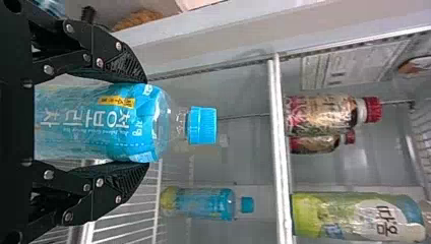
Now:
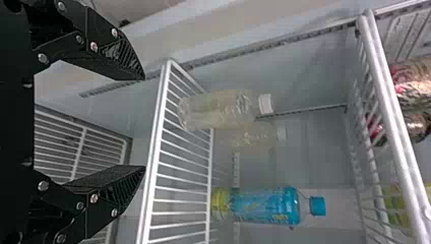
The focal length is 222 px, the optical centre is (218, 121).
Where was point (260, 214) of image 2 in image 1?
[200, 211]
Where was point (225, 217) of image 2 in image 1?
[171, 213]
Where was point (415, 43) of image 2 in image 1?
[325, 74]
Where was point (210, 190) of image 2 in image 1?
[160, 191]
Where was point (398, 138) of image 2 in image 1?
[279, 167]
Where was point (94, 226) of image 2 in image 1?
on the gripper
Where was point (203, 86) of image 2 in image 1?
hidden
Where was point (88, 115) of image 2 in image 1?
hidden
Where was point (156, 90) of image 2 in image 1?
hidden
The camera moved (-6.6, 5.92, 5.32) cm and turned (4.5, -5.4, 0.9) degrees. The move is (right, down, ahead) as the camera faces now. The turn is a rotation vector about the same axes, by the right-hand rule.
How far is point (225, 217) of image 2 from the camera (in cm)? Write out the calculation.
Same point in image 1: (171, 213)
Lens distortion: small
Corrected for the turn = (171, 213) rotated by (-4.5, 5.4, -0.9) degrees = (193, 233)
Shift in x = 193 − 225 = -32 px
Pixels from centre = 193 − 218 = -25 px
Depth = (focal length × move right − pixels from centre × move ahead) / shift = (222 × (-6.6) − (-25) × 5.32) / (-32) = (-1465.2 − (-133)) / (-32) = -1332.2 / (-32) = 41.6 cm
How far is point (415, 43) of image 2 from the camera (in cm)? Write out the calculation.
Same point in image 1: (325, 74)
Lens distortion: small
Corrected for the turn = (325, 74) rotated by (-4.5, 5.4, -0.9) degrees = (350, 88)
Shift in x = 350 − 415 = -65 px
Pixels from centre = 350 − 218 = 132 px
Depth = (focal length × move right − pixels from centre × move ahead) / shift = (222 × (-6.6) − 132 × 5.32) / (-65) = (-1465.2 − 702.24) / (-65) = -2167.44 / (-65) = 33.3 cm
